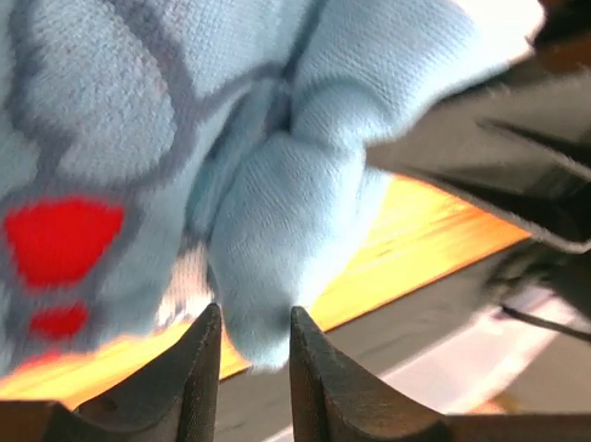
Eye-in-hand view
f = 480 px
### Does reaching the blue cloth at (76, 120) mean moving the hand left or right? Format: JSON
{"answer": "left"}

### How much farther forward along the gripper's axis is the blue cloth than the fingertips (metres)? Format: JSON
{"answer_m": 0.017}

